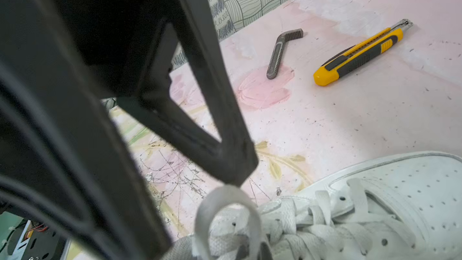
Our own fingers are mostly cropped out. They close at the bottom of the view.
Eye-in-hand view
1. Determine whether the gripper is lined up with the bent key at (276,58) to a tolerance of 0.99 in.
nope
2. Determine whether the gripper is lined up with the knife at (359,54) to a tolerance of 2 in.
nope
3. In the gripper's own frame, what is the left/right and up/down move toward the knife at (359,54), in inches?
It's 6.0 in right and 1.6 in up in the gripper's frame.
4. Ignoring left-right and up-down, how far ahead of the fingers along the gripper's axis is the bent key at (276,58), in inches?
13.8 in more.
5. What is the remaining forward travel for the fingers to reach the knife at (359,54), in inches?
10.3 in.
